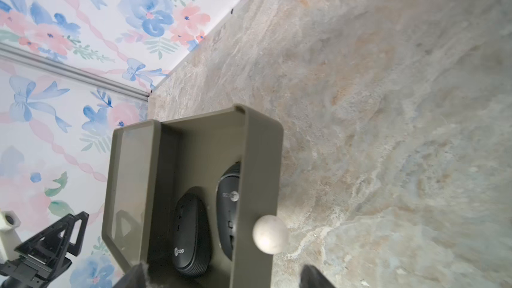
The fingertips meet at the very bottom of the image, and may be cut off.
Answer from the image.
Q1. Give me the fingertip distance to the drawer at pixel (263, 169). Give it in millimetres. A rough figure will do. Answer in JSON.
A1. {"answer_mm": 98}

